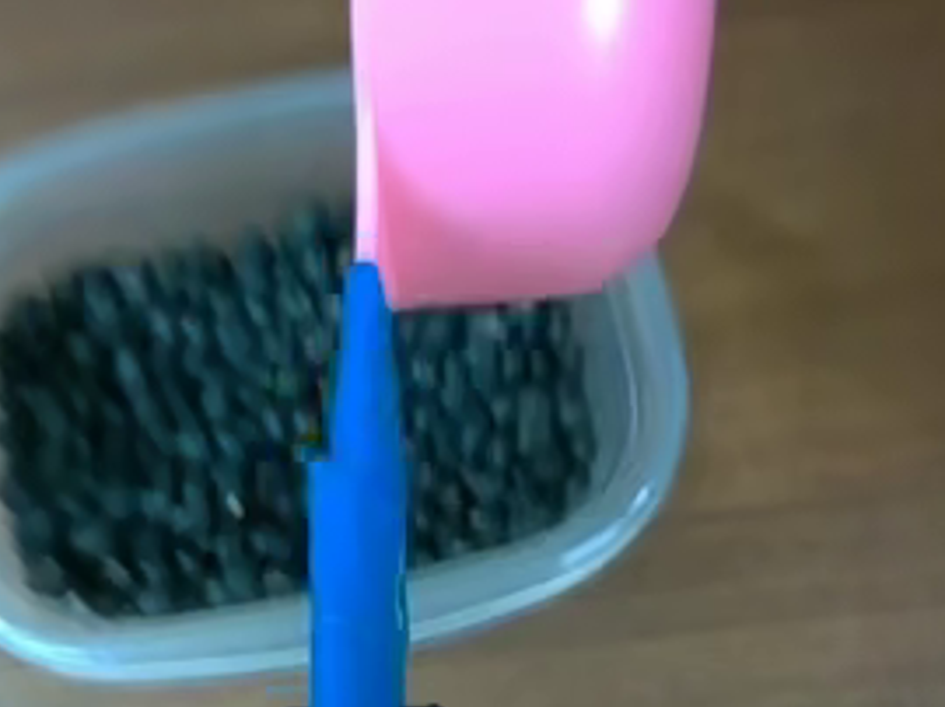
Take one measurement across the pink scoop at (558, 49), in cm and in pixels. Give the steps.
Actual span ≈ 3.6 cm
Edges: (355, 49), (708, 49)
Span in the image = 708 − 355 = 353 px
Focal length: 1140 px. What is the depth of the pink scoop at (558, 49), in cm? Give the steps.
Depth = focal length × actual span ÷ span in the image = 1140 × 3.6 ÷ 353 = 11.6 cm
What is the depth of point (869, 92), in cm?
31.7
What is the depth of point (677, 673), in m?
0.28
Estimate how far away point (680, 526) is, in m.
0.29
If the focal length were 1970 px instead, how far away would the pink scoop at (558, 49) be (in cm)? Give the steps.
Depth = focal length × actual span ÷ span in the image = 1970 × 3.6 ÷ 353 = 20.1 cm
